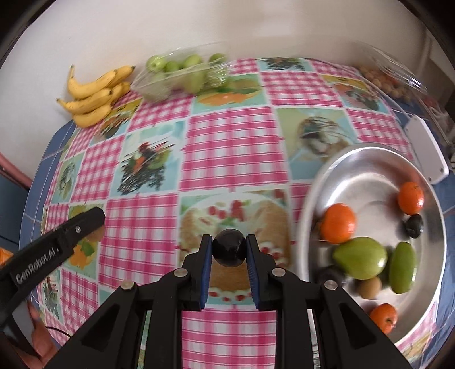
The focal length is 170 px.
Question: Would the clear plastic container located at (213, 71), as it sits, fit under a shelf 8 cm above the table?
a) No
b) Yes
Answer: b) Yes

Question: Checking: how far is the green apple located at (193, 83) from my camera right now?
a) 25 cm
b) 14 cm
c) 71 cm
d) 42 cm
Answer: a) 25 cm

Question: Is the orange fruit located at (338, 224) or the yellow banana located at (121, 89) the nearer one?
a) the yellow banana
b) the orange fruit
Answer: b) the orange fruit

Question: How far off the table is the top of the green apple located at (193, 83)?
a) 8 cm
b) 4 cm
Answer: b) 4 cm

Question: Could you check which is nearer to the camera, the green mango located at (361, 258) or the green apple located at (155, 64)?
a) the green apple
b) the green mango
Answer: b) the green mango

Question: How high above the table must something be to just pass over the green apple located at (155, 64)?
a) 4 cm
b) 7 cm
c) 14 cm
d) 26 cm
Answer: b) 7 cm

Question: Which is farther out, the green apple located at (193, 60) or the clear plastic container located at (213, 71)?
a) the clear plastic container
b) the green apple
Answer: b) the green apple

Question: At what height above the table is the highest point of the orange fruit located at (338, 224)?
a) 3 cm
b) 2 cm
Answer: a) 3 cm

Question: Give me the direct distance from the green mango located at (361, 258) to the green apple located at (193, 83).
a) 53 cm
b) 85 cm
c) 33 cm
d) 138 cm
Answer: c) 33 cm

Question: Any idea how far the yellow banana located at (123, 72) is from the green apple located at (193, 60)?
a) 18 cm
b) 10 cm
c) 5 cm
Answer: a) 18 cm

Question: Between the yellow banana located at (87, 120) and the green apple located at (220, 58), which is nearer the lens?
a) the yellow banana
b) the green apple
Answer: b) the green apple

